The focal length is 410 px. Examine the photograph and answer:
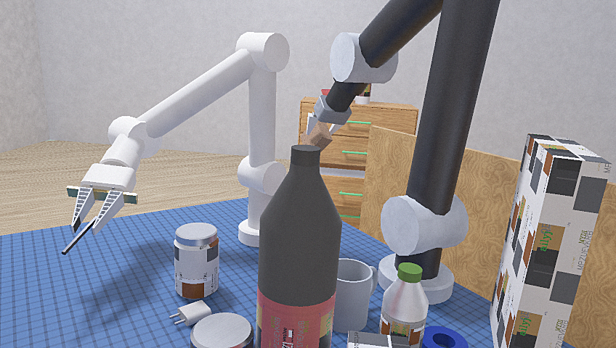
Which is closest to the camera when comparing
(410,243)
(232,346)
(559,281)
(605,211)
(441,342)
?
(559,281)

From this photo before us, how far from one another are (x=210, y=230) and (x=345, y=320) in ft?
0.86

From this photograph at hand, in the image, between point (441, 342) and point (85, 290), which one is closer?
point (441, 342)

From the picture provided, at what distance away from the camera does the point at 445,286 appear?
2.324 feet

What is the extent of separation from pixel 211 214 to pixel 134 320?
0.43m

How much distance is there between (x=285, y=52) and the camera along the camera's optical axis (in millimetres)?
793

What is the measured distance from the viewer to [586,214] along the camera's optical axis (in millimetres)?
454

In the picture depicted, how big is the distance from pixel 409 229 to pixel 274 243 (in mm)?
346

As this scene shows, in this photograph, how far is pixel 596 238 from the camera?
34.59 inches

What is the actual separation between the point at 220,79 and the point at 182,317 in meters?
0.43

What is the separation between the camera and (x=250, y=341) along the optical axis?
1.789 ft

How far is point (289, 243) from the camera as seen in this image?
15.66 inches

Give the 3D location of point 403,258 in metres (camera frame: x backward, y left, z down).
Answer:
(-0.729, -0.171, 0.151)

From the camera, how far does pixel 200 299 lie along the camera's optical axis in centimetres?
68.1

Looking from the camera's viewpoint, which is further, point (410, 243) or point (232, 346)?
point (410, 243)

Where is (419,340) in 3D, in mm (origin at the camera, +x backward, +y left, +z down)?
(-527, -144, 215)

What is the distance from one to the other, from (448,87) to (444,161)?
0.383 ft

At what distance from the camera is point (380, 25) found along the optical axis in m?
0.77

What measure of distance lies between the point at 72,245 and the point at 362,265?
1.419 feet

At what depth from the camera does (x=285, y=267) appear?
40.6 cm

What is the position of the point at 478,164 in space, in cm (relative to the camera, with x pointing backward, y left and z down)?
(-108.8, -45.4, -2.4)

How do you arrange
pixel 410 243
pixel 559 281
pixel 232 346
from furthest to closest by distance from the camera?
pixel 410 243, pixel 232 346, pixel 559 281

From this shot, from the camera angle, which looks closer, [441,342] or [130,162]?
[441,342]
